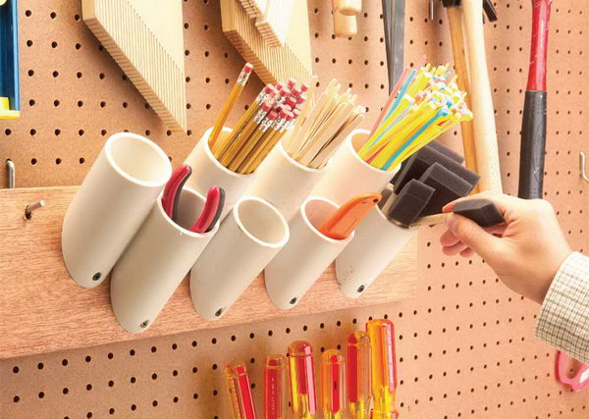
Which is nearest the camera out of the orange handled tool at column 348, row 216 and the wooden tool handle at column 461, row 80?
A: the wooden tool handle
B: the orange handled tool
B
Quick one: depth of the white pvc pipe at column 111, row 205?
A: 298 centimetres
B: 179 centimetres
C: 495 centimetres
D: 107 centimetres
D
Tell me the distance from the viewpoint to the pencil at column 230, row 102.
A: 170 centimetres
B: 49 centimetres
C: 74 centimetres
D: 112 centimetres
D
